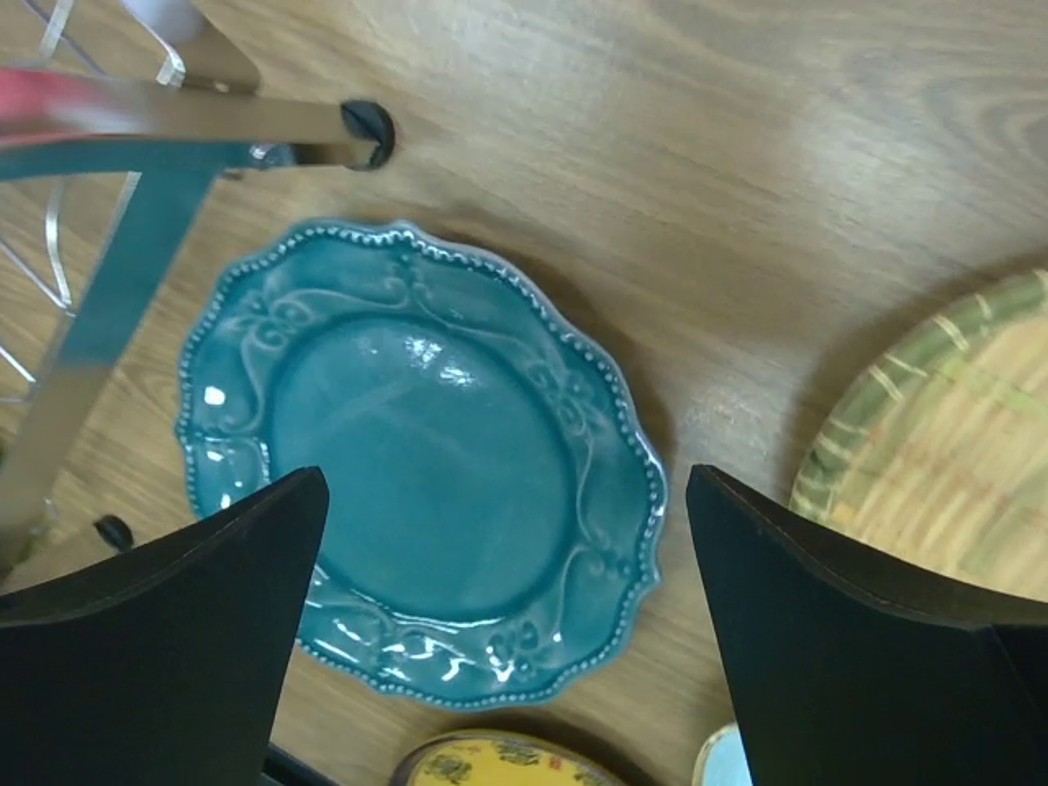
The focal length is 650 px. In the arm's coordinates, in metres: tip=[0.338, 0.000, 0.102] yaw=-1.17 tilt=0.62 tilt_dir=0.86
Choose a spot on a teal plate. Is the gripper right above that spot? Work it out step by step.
Teal plate: at (390, 356)
Spot straight below the gripper: (571, 392)
Offset right in the picture ~ -0.072 m
Offset up in the picture ~ 0.004 m
Picture right, in the arm's axes = (cos(yaw), sin(yaw)) = (cos(-1.17), sin(-1.17)) = (0.390, -0.921)
Picture up, in the arm's axes = (-sin(yaw), cos(yaw)) = (0.921, 0.390)
Move = offset right * picture right + offset up * picture up = -0.072 * (0.390, -0.921) + 0.004 * (0.921, 0.390) = (-0.024, 0.068) m
New position = tip + move = (0.338, 0.000) + (-0.024, 0.068) = (0.314, 0.068) m
Distance to move = sqrt((-0.024)**2 + 0.068**2) = 0.072 m
Lined up (within 0.02 m)? 0.072 >= 0.02, so no
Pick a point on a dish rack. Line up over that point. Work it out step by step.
Dish rack: at (180, 130)
Spot straight below the gripper: (571, 392)
Offset right in the picture ~ -0.074 m
Offset up in the picture ~ 0.078 m
Picture right, in the arm's axes = (cos(yaw), sin(yaw)) = (cos(-1.17), sin(-1.17)) = (0.390, -0.921)
Picture up, in the arm's axes = (-sin(yaw), cos(yaw)) = (0.921, 0.390)
Move = offset right * picture right + offset up * picture up = -0.074 * (0.390, -0.921) + 0.078 * (0.921, 0.390) = (0.043, 0.099) m
New position = tip + move = (0.338, 0.000) + (0.043, 0.099) = (0.381, 0.099) m
Distance to move = sqrt(0.043**2 + 0.099**2) = 0.108 m
Lined up before the move (within 0.02 m)? 0.108 >= 0.02, so no
